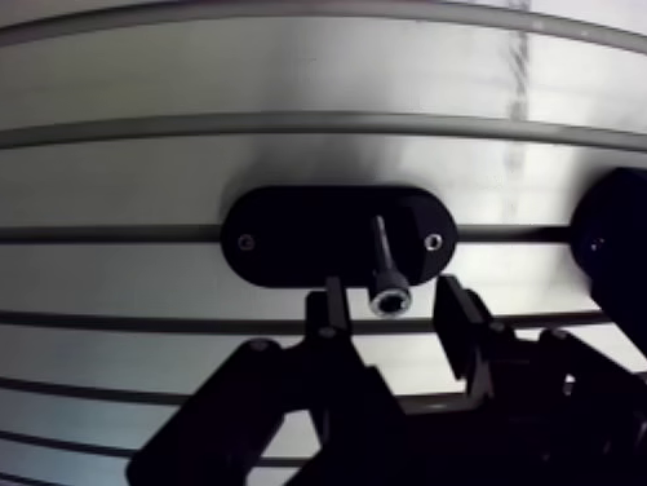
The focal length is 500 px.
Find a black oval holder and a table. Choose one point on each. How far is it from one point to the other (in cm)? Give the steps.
Black oval holder: pixel (288, 239), depth ≈ 21.1 cm
Table: pixel (147, 155), depth ≈ 20.9 cm
Gap in the image plane ≈ 7.3 cm
Depth gap = 21.1 - 20.9 = 0.2 cm
Total distance = sqrt(gap in the image plane^2 + depth gap^2) = sqrt(7.3^2 + 0.2^2) = 7.3 cm
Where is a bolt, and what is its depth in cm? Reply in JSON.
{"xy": [384, 259], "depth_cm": 18.7}
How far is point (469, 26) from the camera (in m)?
0.186
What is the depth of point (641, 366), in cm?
26.1
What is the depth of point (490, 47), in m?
0.189
